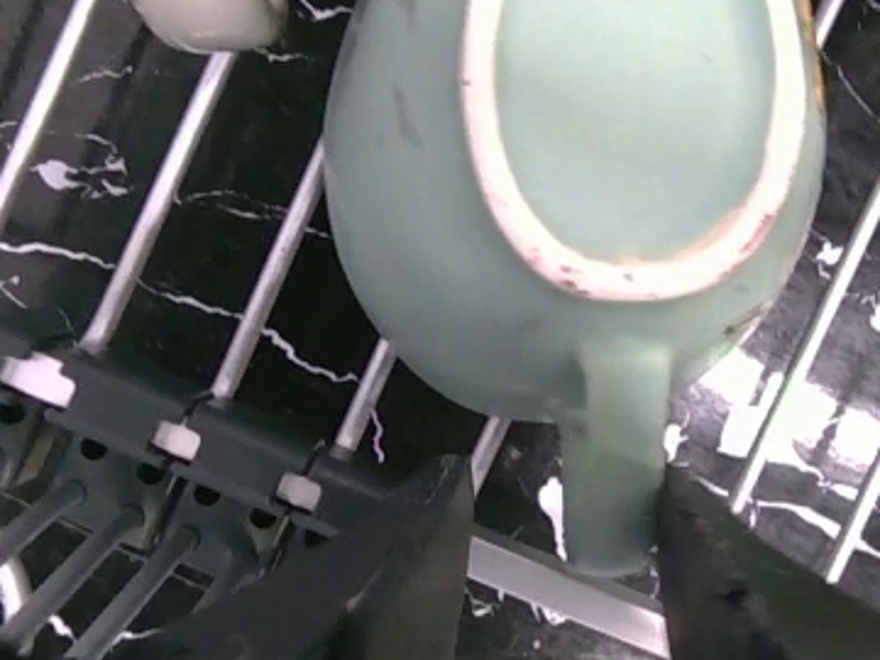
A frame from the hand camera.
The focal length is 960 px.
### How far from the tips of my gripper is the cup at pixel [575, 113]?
about 0.063m

